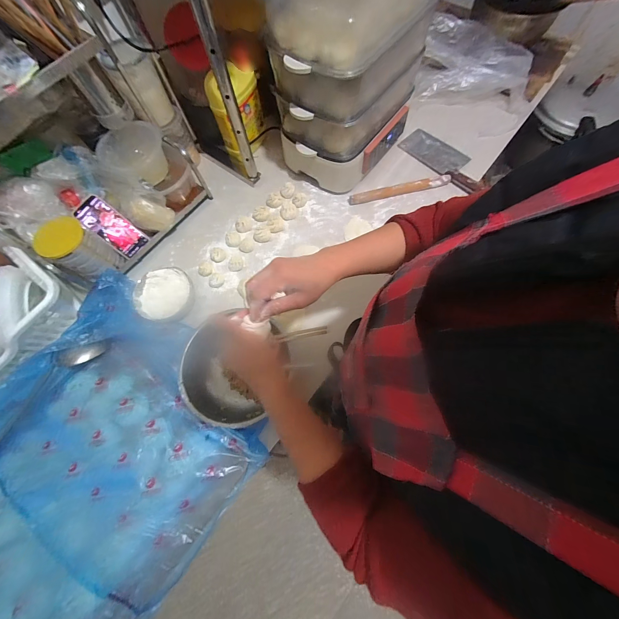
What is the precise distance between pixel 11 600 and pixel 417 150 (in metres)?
1.355

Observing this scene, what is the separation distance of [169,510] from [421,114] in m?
1.255

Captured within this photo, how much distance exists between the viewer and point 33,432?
0.597 meters

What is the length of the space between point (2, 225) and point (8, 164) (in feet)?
0.461

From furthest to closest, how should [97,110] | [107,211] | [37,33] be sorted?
[107,211] → [97,110] → [37,33]

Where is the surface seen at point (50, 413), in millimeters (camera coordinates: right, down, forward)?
(-576, 232, 607)

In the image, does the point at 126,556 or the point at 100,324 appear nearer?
the point at 126,556

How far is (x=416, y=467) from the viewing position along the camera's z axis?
19.7 cm

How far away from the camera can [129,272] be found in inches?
27.98

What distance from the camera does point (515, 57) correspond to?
2.583 ft

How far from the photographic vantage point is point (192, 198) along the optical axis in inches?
31.42

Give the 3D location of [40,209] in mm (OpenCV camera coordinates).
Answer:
(-620, -231, 629)

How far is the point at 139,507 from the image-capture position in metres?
0.513

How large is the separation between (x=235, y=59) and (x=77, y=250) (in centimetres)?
69.0

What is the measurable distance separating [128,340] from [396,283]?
64.4 cm

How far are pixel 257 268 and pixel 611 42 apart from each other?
1.464 metres

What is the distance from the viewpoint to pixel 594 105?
0.938 m

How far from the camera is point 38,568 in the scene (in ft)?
1.642

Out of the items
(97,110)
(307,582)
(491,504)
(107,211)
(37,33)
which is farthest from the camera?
(307,582)

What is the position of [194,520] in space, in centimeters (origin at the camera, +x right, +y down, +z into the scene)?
(-22.7, 41.4, 53.8)

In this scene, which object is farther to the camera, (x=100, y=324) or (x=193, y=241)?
(x=193, y=241)

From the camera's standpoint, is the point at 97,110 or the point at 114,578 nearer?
the point at 114,578

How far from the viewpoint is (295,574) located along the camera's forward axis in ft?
3.988
